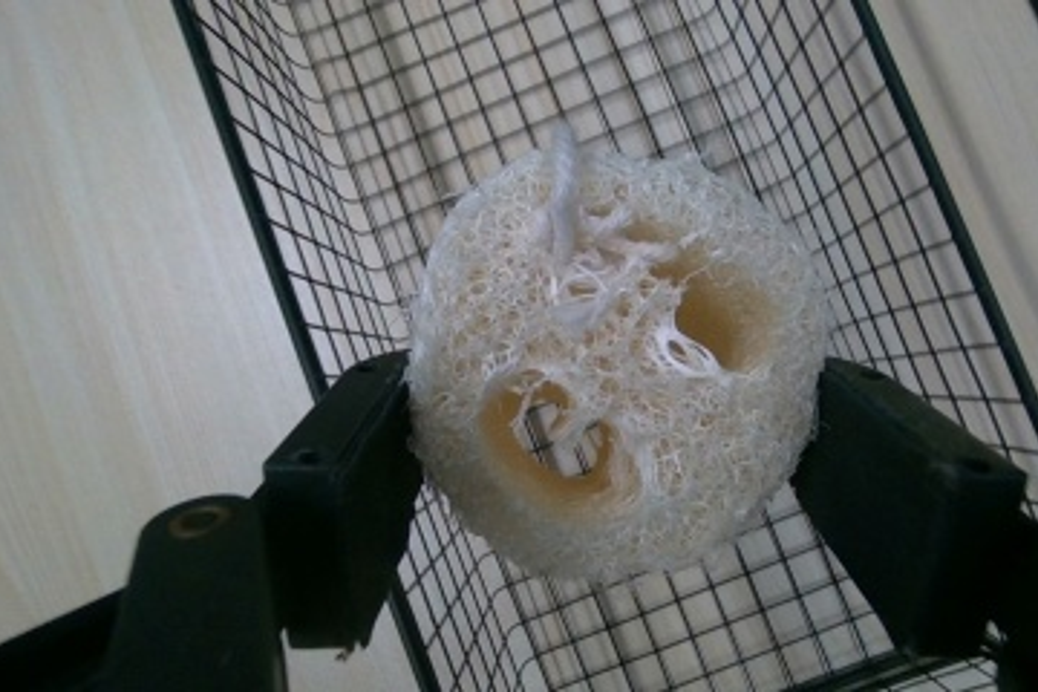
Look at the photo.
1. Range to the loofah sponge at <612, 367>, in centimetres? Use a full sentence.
The loofah sponge at <612, 367> is at a depth of 8.2 centimetres.
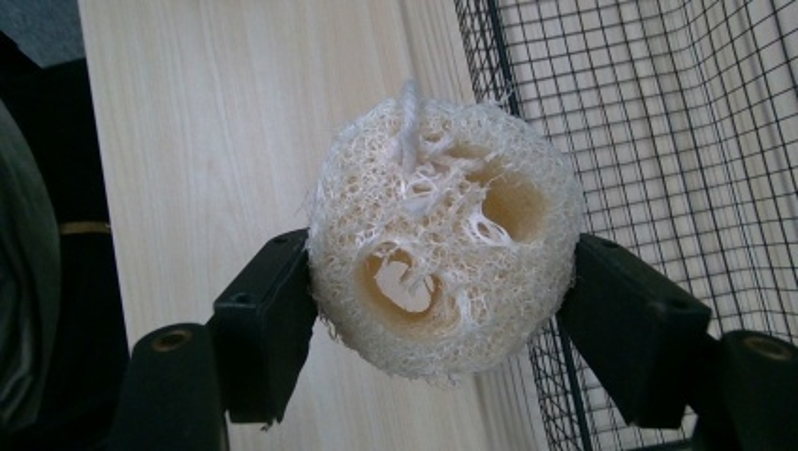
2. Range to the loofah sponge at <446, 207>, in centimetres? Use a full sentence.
The loofah sponge at <446, 207> is at a depth of 8.2 centimetres.
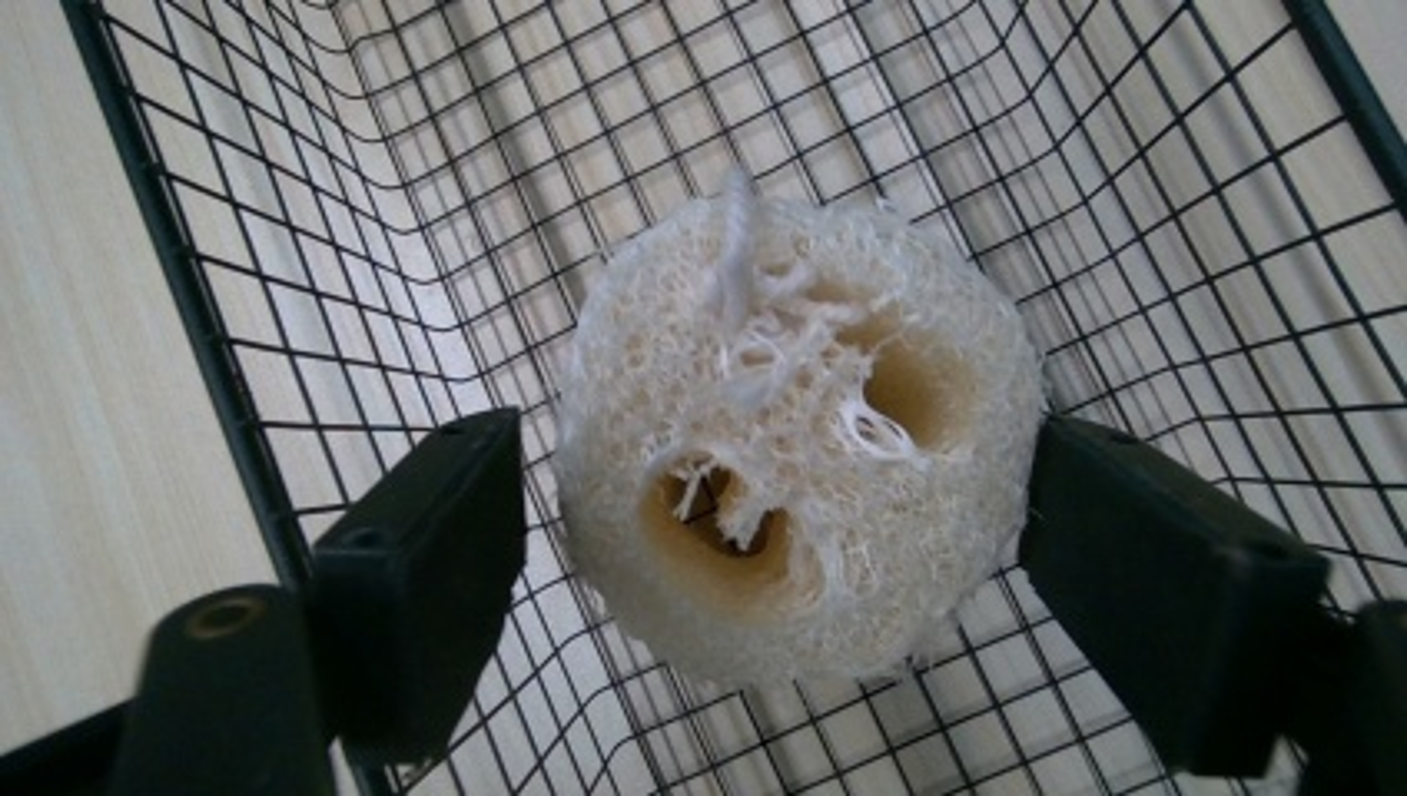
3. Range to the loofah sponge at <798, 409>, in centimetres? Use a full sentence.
The loofah sponge at <798, 409> is at a depth of 7.7 centimetres.
